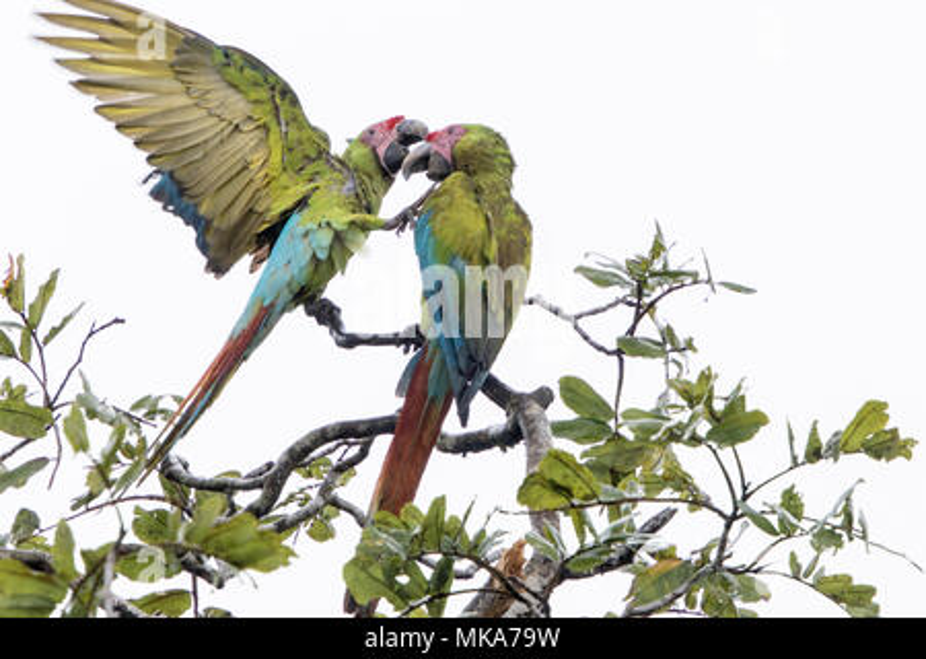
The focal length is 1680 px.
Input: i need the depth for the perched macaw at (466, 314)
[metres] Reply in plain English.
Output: 2.65m from the camera.
